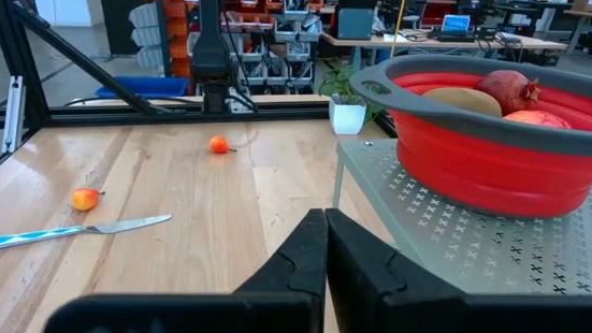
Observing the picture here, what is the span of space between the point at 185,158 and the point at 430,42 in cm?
247.9

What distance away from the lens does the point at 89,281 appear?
0.373 m

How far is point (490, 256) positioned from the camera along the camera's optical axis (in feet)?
0.706

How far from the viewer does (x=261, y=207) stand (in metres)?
0.511

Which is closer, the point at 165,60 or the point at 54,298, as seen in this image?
the point at 54,298

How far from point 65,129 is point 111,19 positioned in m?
3.593

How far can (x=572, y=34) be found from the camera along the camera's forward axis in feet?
17.118

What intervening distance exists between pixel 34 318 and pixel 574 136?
0.455 metres

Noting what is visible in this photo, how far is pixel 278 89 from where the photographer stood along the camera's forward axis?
258.7 cm

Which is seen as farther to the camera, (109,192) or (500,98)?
(109,192)

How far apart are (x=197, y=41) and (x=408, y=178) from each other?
21.99 inches

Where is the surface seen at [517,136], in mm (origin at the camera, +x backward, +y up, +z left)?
(-191, 16, -121)

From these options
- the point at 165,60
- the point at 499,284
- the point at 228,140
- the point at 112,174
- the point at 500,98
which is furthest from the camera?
the point at 165,60

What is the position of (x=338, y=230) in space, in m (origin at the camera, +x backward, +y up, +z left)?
(-0.088, -0.016, -0.011)

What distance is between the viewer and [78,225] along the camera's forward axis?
1.483ft

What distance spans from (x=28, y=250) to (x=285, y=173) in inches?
14.56

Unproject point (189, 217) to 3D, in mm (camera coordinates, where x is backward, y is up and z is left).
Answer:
(-482, -71, 149)

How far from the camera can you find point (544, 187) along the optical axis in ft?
0.713

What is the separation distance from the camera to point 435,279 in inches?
2.51

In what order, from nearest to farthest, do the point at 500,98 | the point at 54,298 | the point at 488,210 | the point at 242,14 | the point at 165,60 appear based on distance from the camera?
the point at 488,210, the point at 500,98, the point at 54,298, the point at 242,14, the point at 165,60

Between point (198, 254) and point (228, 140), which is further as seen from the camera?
point (228, 140)

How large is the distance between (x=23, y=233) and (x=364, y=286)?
0.510 metres

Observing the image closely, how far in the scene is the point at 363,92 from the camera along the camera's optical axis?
232mm
